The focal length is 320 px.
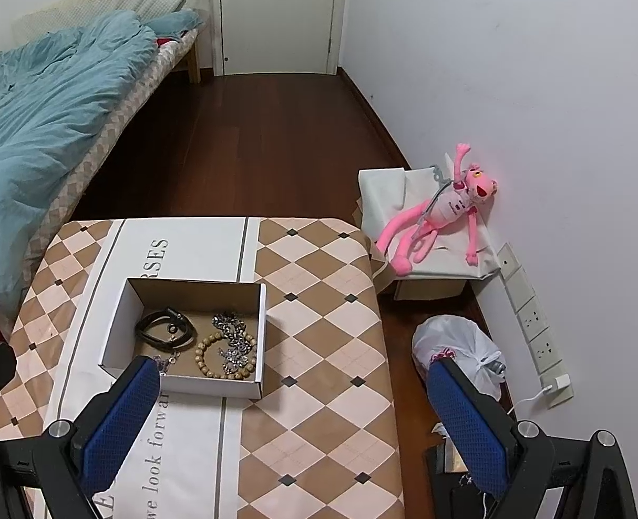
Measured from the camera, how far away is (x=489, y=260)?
830mm

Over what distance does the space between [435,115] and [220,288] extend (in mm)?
1054

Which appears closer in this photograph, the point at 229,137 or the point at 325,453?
the point at 325,453

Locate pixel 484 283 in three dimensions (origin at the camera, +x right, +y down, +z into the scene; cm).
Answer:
(50.2, 7.0, 88.7)

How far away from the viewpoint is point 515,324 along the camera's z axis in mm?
746

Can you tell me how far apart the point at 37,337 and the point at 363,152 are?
150.8 centimetres

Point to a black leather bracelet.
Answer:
(165, 327)

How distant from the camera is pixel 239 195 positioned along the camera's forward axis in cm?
125.1

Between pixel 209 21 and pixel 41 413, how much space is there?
2393mm

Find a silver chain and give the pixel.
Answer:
(235, 330)

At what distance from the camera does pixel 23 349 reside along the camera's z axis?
0.321 meters

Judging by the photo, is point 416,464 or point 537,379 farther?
point 416,464

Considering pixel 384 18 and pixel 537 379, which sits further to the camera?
pixel 384 18

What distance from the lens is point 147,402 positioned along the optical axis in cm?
8.9

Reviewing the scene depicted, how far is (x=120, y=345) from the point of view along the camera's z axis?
12.82 inches

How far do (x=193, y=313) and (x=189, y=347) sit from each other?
49 mm

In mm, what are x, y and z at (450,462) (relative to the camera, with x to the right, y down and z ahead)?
(337, 496, 642)

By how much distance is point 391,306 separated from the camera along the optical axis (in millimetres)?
980

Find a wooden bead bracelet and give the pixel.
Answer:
(211, 357)

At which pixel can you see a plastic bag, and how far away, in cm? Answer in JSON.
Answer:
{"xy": [458, 346], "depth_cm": 75.1}

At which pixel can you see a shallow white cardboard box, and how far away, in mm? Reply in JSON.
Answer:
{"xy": [261, 330], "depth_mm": 333}

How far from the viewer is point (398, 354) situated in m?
0.883

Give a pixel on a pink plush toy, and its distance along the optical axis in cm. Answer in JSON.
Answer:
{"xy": [440, 220], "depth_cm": 89.8}
